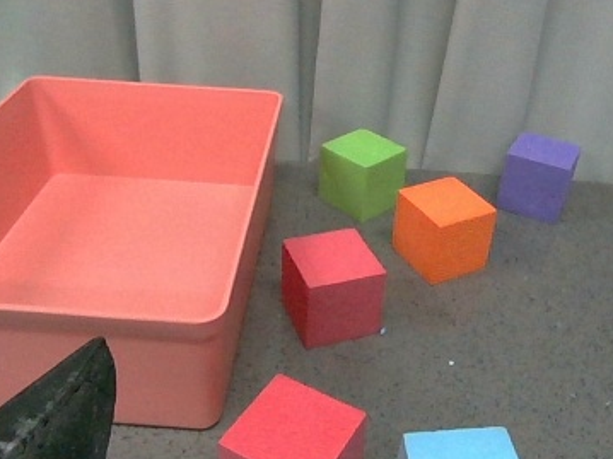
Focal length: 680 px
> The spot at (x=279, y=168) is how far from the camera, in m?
0.746 m.
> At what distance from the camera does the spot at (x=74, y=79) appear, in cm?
65.7 cm.
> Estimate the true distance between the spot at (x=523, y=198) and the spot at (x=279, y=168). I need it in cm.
25.9 cm.
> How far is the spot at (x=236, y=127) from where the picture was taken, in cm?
66.6 cm.
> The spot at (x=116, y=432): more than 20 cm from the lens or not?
Yes.
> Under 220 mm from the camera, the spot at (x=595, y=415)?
No.
